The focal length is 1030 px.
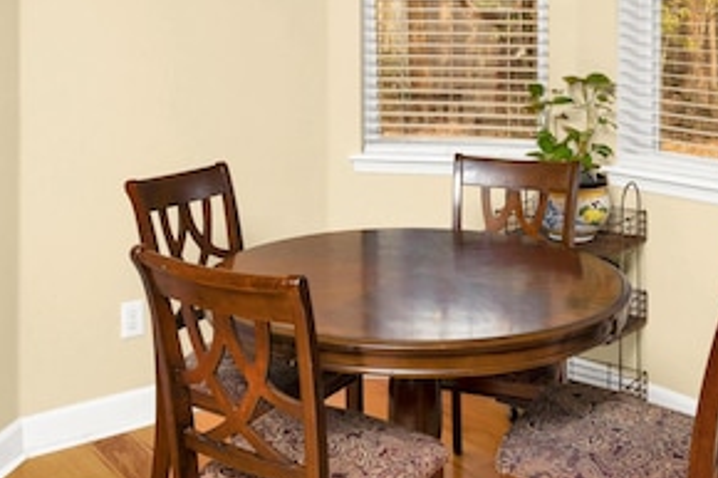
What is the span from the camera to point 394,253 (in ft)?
9.38

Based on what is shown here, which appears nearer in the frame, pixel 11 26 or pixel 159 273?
pixel 159 273

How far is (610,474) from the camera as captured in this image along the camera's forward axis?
215 cm

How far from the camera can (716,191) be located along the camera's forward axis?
132 inches

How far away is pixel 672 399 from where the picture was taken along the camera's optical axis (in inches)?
144

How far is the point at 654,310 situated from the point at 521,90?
100cm

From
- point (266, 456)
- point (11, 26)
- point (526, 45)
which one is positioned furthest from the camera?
point (526, 45)

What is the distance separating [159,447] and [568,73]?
2.06m

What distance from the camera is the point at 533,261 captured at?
9.05 ft

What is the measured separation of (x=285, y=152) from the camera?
4022 millimetres

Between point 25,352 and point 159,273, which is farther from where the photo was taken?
point 25,352

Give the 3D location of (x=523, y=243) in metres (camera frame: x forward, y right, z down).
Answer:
(2.99, 0.48, 0.01)

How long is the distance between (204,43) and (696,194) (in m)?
1.82

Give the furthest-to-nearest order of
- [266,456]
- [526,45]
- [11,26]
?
[526,45]
[11,26]
[266,456]

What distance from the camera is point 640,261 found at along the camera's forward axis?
3714 mm

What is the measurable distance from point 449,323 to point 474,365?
14cm

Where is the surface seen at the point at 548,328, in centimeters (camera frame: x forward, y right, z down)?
(213, 39, 18)

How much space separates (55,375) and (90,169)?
701 millimetres

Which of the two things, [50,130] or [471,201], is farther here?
[471,201]

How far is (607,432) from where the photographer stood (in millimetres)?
2280

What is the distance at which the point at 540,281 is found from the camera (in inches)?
99.8

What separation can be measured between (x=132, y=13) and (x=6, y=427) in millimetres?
1431

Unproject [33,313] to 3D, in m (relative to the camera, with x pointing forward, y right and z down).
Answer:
(3.45, -1.07, 0.24)
